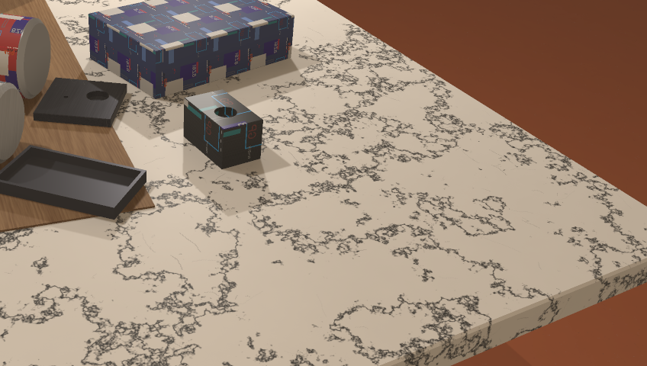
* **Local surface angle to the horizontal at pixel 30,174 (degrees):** 0 deg
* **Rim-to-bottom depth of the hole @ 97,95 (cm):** 0.5 centimeters
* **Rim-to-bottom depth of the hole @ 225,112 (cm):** 0.7 centimeters
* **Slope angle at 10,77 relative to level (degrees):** 85 deg
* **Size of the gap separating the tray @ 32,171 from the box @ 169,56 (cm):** 14.3 centimeters
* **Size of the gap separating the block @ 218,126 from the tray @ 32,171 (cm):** 6.6 centimeters
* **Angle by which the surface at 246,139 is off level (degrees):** 90 deg
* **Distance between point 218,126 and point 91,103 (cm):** 14.6 centimeters
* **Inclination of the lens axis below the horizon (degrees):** 31 deg
